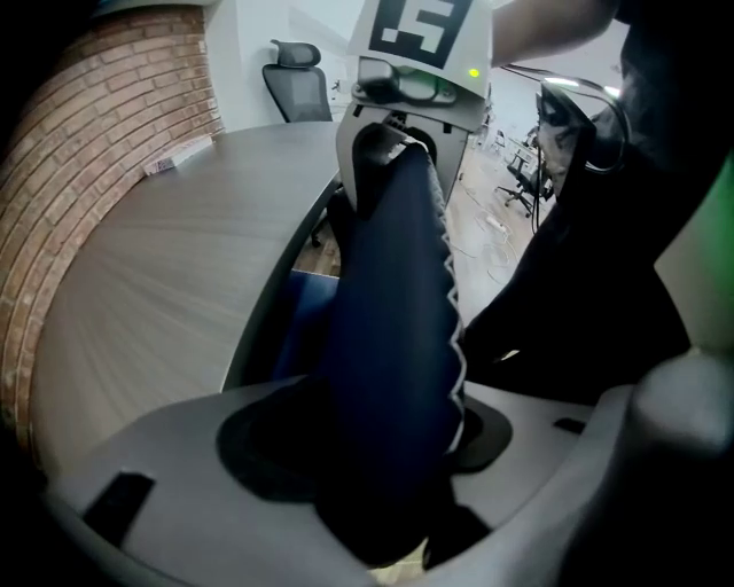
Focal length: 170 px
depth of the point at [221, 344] 3.5in
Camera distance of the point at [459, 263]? 45.8in
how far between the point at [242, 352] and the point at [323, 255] 41.4in
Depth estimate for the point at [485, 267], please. 46.3in
